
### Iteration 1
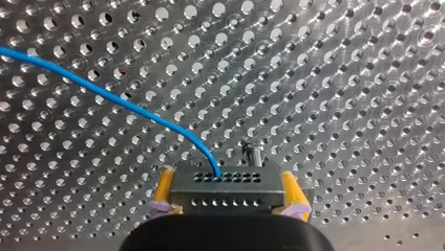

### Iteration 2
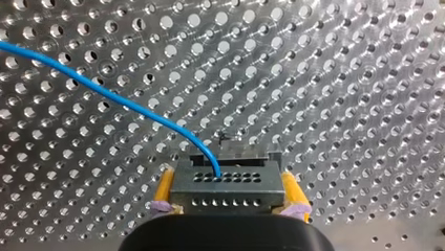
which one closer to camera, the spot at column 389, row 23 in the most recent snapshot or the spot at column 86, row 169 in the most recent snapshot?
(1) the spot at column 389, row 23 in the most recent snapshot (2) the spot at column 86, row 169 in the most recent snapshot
1

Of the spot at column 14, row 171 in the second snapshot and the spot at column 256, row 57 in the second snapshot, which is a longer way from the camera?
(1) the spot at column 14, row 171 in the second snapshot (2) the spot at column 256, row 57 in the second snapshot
1

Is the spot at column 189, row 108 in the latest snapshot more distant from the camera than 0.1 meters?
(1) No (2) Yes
2

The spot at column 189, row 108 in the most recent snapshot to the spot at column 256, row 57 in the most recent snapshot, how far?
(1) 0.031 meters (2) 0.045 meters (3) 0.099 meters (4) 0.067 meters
4

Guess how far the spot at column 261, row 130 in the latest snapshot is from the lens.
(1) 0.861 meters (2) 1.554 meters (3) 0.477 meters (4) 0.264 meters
4

